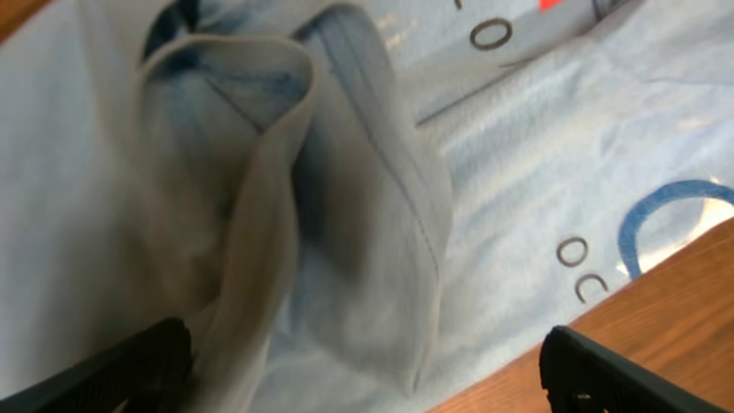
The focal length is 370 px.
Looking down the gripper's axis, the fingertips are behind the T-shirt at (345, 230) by 3.2 cm.
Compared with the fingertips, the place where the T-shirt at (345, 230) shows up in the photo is higher.
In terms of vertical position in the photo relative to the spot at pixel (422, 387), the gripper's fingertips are further up.
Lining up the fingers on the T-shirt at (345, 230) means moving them 0.6 cm to the left and 1.4 cm up.
